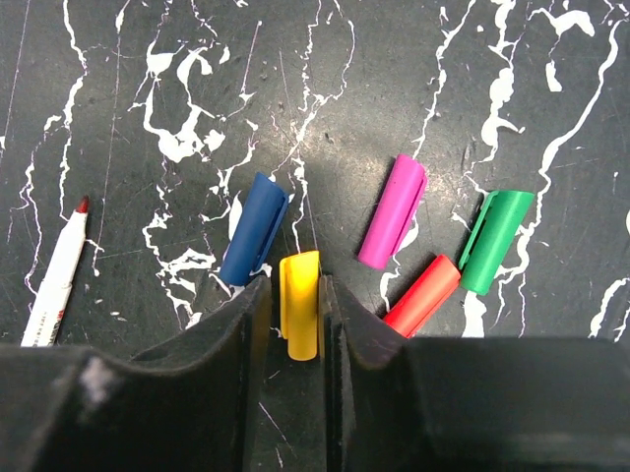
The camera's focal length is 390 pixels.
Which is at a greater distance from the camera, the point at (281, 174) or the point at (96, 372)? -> The farther one is the point at (281, 174).
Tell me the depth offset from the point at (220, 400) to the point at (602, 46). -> That's about 0.076 m.
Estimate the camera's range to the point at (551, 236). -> That's 0.153 m.
